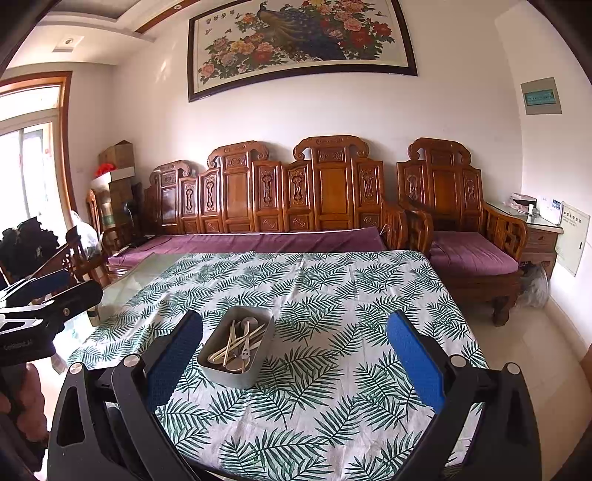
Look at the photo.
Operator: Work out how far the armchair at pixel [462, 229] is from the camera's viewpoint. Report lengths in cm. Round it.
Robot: ~131 cm
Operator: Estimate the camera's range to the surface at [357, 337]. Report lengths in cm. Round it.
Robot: ~49 cm
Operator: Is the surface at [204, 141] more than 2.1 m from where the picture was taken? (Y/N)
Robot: N
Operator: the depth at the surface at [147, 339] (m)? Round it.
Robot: ~0.51 m
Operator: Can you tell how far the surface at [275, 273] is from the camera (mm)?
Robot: ~820 mm
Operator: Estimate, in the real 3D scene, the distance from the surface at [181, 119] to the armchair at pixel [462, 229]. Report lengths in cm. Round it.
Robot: ~242 cm
